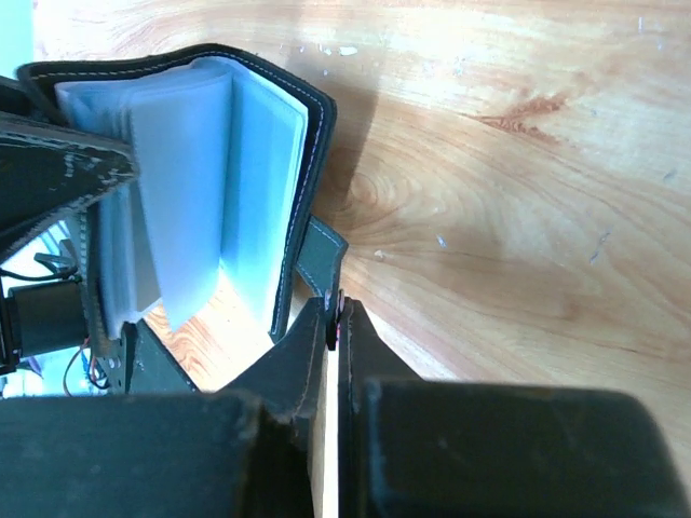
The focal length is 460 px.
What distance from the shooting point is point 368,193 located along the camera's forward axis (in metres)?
0.169

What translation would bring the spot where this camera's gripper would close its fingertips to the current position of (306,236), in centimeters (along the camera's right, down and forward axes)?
(-0.3, -2.5, 1.5)

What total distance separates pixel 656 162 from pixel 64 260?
0.494 metres

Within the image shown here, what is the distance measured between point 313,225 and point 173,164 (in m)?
0.056

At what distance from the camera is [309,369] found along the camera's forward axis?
8.9 centimetres

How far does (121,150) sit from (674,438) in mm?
165

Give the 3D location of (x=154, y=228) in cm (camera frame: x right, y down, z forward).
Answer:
(-7.2, -1.2, 17.2)

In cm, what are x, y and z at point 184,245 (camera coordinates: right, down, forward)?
(-6.7, -0.6, 18.9)

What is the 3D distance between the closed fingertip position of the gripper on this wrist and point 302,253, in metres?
0.026

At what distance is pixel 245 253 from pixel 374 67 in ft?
0.296

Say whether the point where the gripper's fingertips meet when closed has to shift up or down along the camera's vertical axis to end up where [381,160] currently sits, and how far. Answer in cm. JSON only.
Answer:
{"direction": "up", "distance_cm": 5.2}

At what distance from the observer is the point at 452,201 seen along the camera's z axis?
0.144 m

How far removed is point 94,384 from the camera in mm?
443

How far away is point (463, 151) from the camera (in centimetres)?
13.9

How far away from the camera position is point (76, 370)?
49.6 centimetres

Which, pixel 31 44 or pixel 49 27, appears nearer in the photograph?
pixel 49 27

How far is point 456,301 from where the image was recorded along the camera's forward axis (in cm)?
14.7

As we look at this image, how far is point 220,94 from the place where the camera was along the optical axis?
0.165 meters

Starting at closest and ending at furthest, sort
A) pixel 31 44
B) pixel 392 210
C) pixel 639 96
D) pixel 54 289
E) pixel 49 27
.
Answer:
pixel 639 96
pixel 392 210
pixel 54 289
pixel 49 27
pixel 31 44

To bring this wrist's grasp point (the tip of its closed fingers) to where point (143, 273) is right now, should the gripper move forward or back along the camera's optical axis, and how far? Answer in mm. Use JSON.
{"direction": "forward", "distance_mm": 28}

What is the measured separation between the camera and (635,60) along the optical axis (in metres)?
0.106

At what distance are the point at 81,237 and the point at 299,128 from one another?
88 mm

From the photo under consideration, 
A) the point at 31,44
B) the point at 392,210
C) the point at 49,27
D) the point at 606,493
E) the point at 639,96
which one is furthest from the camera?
the point at 31,44

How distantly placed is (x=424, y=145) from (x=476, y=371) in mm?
73

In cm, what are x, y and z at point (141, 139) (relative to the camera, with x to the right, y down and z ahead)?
(-6.7, -3.9, 14.9)

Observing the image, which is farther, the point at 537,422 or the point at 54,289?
the point at 54,289
